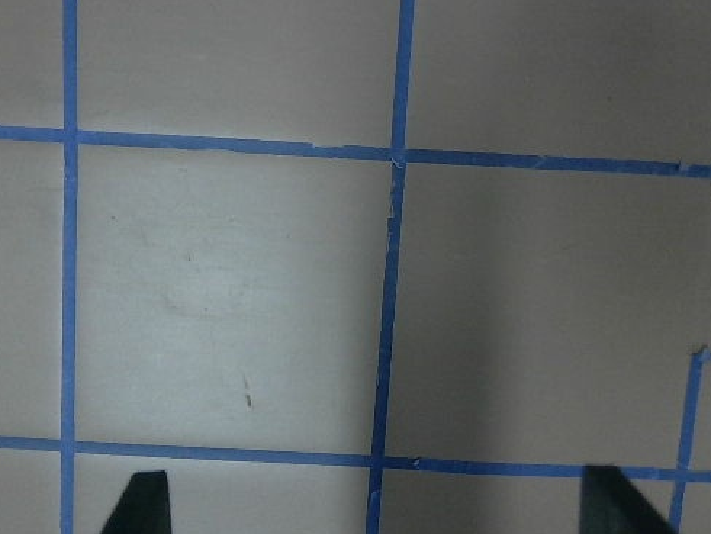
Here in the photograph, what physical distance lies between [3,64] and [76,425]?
275mm

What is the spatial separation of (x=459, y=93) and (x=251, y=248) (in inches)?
7.47

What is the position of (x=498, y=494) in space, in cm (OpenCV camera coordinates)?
(11.3, 17.9, 54.6)

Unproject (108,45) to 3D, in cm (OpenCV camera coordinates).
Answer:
(-17.6, -15.8, 46.4)

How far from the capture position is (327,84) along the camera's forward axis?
18.83 inches

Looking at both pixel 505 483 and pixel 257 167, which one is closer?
pixel 257 167

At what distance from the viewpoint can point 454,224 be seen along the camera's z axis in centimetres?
50.3

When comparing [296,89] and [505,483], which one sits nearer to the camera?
[296,89]

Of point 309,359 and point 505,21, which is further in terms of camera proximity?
point 309,359

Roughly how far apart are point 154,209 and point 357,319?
173 millimetres

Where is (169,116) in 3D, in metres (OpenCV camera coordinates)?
(-0.135, -0.109, 0.476)

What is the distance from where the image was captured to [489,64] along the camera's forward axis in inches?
19.00

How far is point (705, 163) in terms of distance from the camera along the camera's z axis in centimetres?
50.6

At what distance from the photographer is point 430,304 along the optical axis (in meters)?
0.514

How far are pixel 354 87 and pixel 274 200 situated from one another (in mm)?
101

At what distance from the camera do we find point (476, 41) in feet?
1.571

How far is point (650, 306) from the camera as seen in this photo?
1.721 feet

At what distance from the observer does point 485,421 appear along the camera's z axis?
0.534m

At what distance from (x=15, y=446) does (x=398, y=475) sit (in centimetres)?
30.0

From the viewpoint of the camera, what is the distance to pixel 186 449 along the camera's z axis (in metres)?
0.524

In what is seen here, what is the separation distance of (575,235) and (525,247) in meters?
0.038
